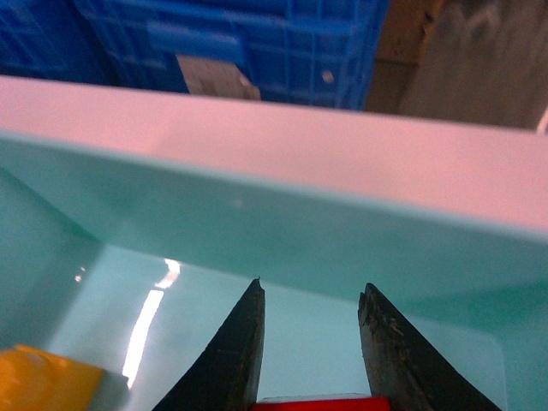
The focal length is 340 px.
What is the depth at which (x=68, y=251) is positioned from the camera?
237 mm

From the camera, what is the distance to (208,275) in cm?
22.3

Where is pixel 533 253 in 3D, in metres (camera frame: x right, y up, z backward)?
(0.094, -0.014, -0.125)

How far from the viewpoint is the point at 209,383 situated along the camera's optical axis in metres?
0.063

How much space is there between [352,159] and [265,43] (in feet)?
0.478

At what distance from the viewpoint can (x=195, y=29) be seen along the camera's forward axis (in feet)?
1.086

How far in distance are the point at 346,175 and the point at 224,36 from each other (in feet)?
0.595

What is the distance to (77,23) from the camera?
0.391 m

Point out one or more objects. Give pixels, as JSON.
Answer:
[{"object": "red block", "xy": [312, 402]}]

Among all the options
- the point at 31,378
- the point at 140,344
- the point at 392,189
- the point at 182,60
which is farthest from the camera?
the point at 182,60

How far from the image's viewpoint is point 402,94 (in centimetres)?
77.8

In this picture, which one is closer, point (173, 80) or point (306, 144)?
point (306, 144)

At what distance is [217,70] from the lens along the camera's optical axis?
1.228 feet

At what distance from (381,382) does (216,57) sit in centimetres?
34.0

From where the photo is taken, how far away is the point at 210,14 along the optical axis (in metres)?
0.314

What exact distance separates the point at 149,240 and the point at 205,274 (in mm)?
42

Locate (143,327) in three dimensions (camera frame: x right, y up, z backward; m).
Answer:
(-0.083, -0.069, -0.208)

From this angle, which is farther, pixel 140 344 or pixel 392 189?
pixel 392 189
